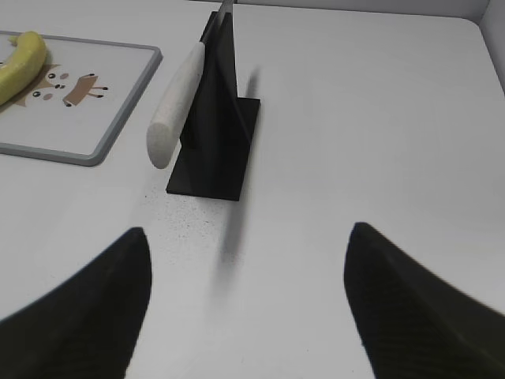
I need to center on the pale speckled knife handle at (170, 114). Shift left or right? left
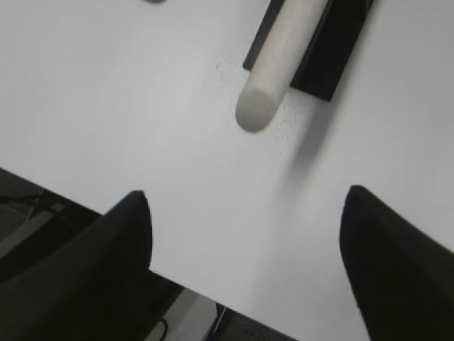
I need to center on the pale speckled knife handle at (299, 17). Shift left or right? right
